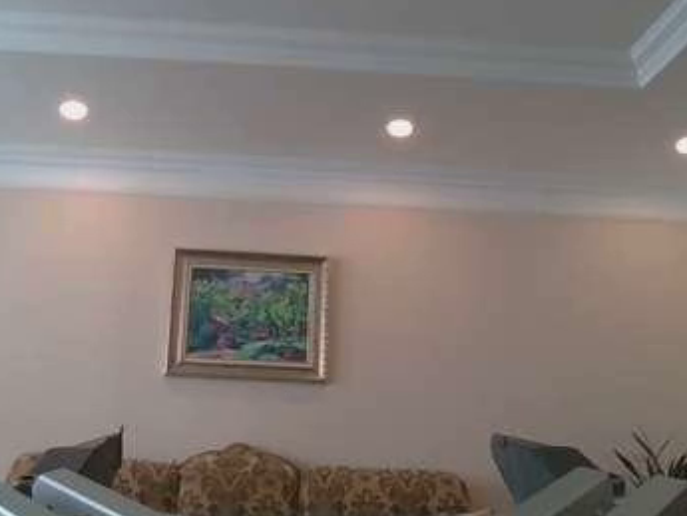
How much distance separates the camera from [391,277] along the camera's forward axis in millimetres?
4043

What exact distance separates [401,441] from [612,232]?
5.313ft

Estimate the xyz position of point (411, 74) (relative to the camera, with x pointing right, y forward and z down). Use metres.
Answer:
(0.274, 3.282, -0.758)

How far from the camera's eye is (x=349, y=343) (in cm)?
390.7

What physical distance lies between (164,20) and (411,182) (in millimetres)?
1639

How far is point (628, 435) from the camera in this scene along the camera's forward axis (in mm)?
3969

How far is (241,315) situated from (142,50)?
1.392m

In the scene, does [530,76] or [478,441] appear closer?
[530,76]

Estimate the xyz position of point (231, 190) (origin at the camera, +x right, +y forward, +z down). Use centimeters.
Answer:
(-58.7, 404.7, -35.2)

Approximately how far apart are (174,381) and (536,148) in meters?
2.134

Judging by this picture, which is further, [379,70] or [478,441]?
[478,441]

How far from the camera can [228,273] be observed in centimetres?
390.8

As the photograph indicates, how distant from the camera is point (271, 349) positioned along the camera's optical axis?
3.838 meters

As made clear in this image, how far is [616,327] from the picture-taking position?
4134 millimetres

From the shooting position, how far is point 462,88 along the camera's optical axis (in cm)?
342.1

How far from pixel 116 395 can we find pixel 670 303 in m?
2.872

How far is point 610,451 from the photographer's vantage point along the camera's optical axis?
3.875m

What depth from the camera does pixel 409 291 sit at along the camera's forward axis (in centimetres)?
403.4

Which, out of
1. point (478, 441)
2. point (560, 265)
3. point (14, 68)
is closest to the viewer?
point (14, 68)

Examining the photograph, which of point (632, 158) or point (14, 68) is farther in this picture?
point (632, 158)

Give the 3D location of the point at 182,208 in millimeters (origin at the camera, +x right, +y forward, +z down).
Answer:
(-838, 3990, -257)

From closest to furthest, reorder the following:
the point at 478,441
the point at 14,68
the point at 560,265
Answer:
the point at 14,68, the point at 478,441, the point at 560,265

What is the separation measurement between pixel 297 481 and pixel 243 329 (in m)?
0.805
